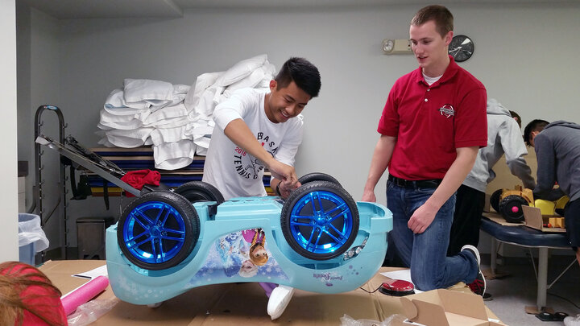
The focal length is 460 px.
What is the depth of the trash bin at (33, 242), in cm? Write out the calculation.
Edge pixels: (32, 213), (33, 264)
True size ≈ 24.9 cm
Size in pixels = √((33 - 32)² + (264 - 213)²) = 51 px
Depth = focal length × true size / size in pixels = 460 × 24.9 / 51 = 224.6 cm
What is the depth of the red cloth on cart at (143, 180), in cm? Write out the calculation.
Edge pixels: (121, 179), (160, 175)
True size ≈ 28.9 cm
Size in pixels = √((160 - 121)² + (179 - 175)²) = 39 px
Depth = focal length × true size / size in pixels = 460 × 28.9 / 39 = 340.9 cm
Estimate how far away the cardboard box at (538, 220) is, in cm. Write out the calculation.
Edge pixels: (523, 214), (564, 226)
True size ≈ 27.1 cm
Size in pixels = √((564 - 523)² + (226 - 214)²) = 43 px
Depth = focal length × true size / size in pixels = 460 × 27.1 / 43 = 289.9 cm
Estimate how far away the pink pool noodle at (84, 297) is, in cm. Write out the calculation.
Edge pixels: (63, 307), (108, 280)
True size ≈ 15.9 cm
Size in pixels = √((108 - 63)² + (307 - 280)²) = 52 px
Depth = focal length × true size / size in pixels = 460 × 15.9 / 52 = 140.7 cm
